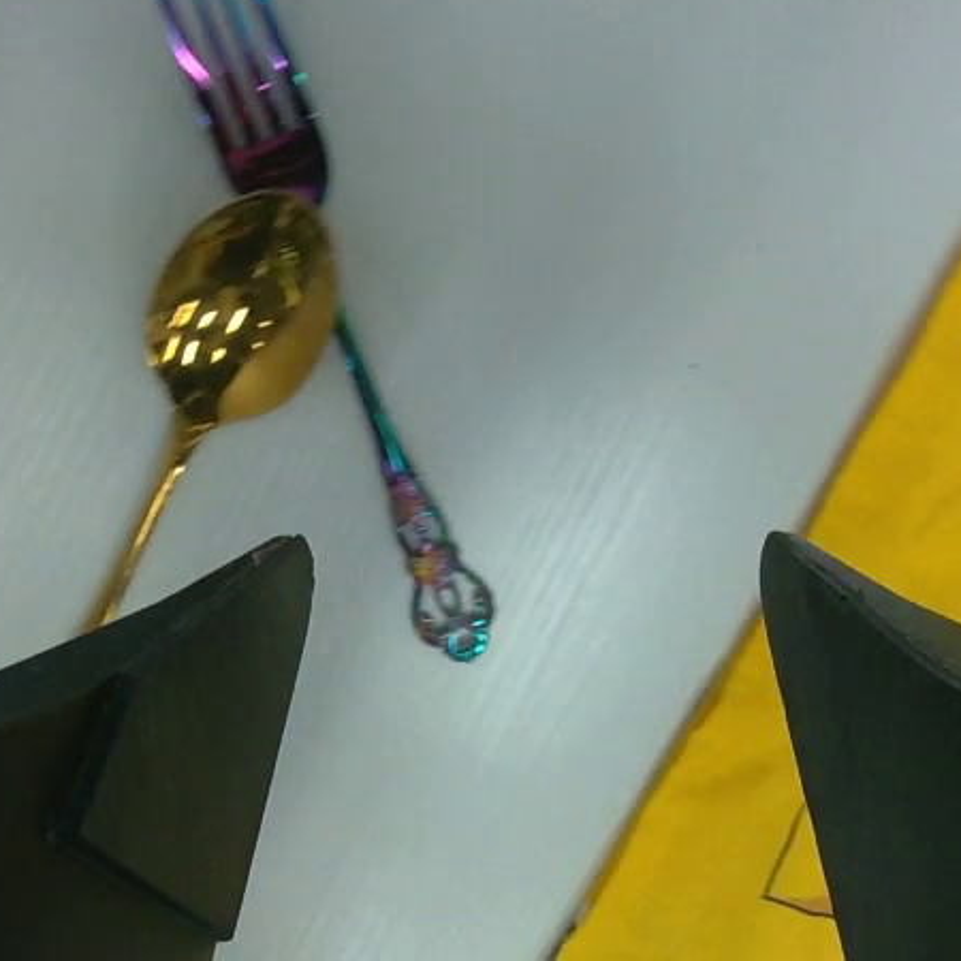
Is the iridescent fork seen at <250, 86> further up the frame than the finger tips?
Yes
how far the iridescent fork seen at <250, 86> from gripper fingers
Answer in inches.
Roughly 5.5 in
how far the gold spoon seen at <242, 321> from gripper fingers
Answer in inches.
Roughly 3.7 in
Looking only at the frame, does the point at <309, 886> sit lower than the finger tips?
Yes
